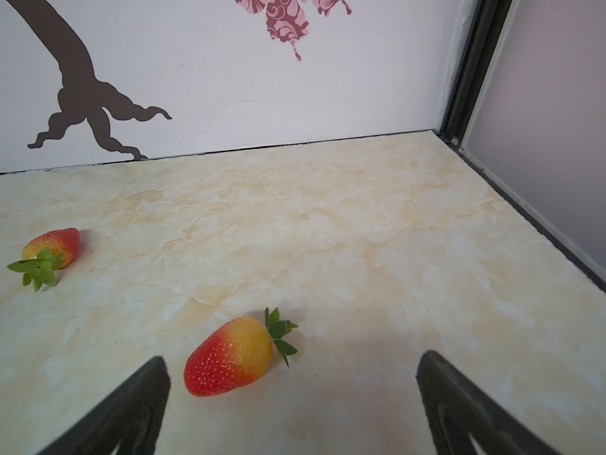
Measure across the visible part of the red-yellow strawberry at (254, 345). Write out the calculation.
Actual size ≈ 7.9 cm
Edges: (184, 380), (295, 325)
Size in the image = sqrt((295 - 184)^2 + (380 - 325)^2) = 124 px
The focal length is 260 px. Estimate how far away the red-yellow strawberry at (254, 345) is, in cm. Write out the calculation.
Depth = focal length * actual size / size in the image = 260 * 7.9 / 124 = 16.6 cm
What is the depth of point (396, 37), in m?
0.40
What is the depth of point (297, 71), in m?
0.42
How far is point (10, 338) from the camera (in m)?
0.22
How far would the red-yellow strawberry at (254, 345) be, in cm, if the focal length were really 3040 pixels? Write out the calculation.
Depth = focal length * actual size / size in the image = 3040 * 7.9 / 124 = 193.7 cm
